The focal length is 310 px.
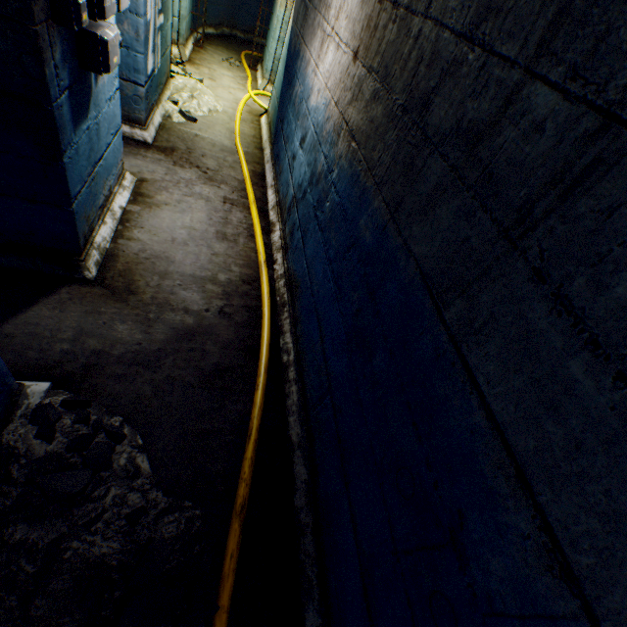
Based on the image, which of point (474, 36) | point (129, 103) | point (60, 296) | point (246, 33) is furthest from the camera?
point (246, 33)

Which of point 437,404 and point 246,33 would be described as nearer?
point 437,404

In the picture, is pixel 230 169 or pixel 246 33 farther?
pixel 246 33

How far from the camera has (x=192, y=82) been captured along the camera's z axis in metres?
5.51

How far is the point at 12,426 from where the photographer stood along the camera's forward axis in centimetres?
166

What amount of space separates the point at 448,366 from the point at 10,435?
2149 millimetres

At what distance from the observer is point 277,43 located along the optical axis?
6.66 m

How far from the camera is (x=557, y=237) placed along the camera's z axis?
821mm

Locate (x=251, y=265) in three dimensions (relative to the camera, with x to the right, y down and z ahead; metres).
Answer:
(-0.66, -0.51, 3.33)

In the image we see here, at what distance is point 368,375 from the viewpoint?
1.57 meters

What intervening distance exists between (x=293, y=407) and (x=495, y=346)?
1703 millimetres

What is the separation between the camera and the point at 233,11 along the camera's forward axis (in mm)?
9164

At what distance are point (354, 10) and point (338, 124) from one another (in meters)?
0.87

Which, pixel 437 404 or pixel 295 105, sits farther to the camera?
pixel 295 105

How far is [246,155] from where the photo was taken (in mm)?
4898

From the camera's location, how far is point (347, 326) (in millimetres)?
1851

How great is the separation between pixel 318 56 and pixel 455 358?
3478 millimetres

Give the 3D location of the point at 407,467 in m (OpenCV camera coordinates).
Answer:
(0.37, 0.61, 1.23)

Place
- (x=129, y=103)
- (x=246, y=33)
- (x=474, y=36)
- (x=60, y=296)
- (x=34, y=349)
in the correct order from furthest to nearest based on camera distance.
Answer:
(x=246, y=33), (x=129, y=103), (x=60, y=296), (x=34, y=349), (x=474, y=36)

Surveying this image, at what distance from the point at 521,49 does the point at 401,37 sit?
0.99m

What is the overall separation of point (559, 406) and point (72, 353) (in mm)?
2626

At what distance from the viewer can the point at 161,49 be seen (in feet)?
14.1

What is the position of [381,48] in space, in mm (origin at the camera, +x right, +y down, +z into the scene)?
(411, -1601, 1894)
